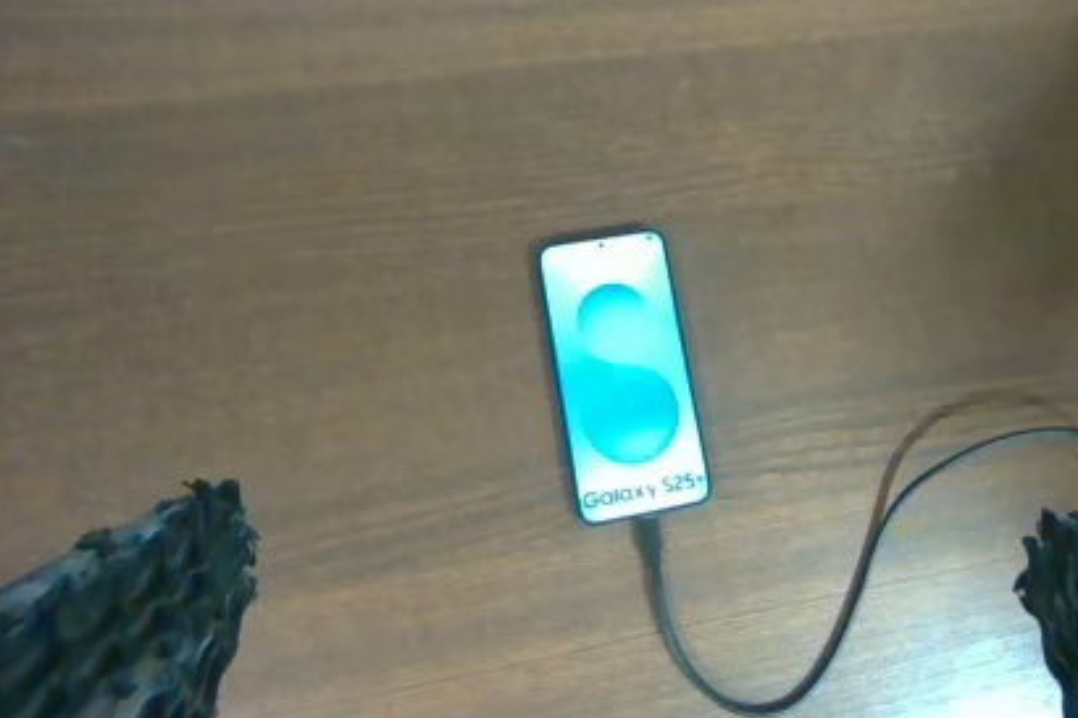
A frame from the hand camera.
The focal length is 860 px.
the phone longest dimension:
15.8 cm
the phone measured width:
7.3 cm
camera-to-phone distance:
49.7 cm
